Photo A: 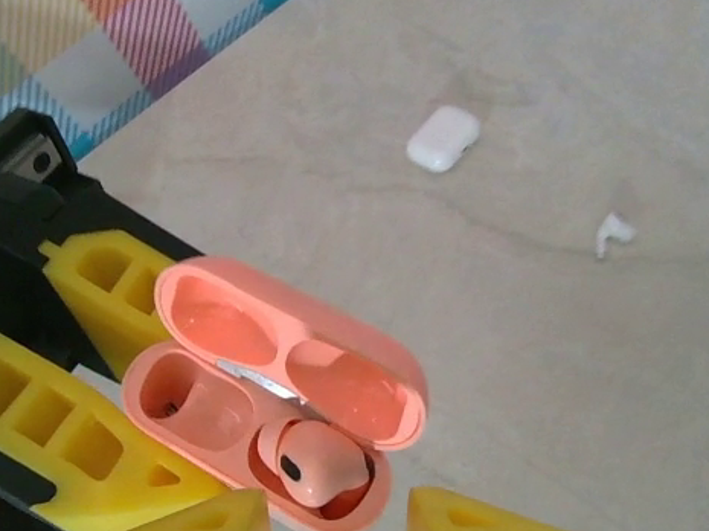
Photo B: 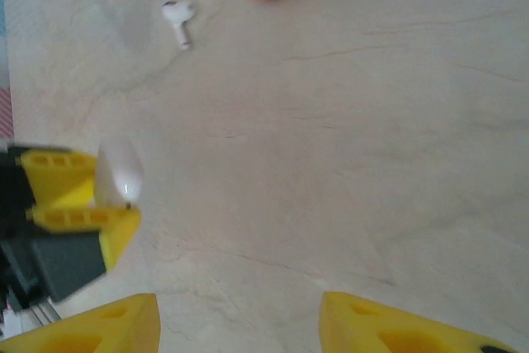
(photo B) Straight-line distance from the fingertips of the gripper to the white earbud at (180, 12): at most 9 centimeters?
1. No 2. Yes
1. No
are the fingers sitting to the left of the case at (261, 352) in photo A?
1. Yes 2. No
2. No
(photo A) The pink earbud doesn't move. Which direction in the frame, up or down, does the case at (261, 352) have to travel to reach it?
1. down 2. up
1. down
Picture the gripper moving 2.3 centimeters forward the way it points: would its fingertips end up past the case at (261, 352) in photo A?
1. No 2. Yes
1. No
